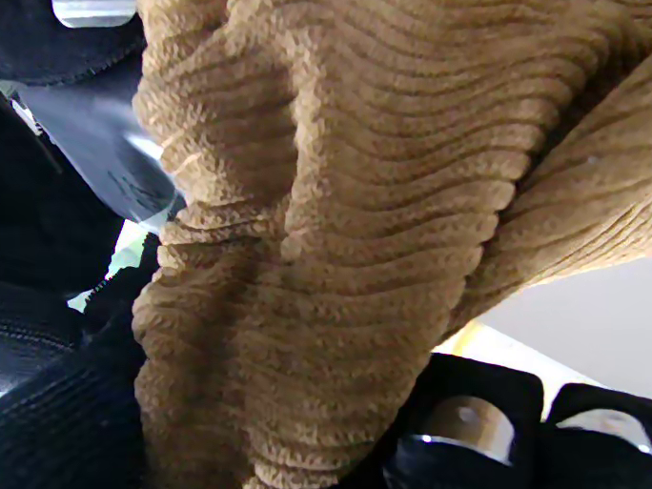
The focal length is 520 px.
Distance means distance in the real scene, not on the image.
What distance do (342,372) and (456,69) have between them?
0.043 metres

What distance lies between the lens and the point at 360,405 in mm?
68

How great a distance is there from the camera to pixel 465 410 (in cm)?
7.2

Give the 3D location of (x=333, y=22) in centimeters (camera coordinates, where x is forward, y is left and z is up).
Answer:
(6.8, -0.1, 2.8)

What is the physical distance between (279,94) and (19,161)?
3.92 inches

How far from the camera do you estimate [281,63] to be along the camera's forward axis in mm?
68

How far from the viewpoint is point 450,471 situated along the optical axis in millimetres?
66

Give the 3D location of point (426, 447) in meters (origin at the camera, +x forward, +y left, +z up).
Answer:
(0.067, -0.013, -0.027)

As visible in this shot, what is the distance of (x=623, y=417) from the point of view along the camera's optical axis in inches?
2.95

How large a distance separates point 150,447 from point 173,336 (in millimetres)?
16

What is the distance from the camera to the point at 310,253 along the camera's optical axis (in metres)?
0.068

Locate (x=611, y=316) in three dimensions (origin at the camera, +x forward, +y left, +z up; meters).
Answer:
(0.379, -0.203, -0.052)

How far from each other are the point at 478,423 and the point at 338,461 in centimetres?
2.0

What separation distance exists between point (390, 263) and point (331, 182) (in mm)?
13

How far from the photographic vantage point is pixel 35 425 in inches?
2.47

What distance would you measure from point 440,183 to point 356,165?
0.038 ft

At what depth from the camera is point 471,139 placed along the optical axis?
0.071 metres

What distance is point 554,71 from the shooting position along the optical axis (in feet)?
0.241
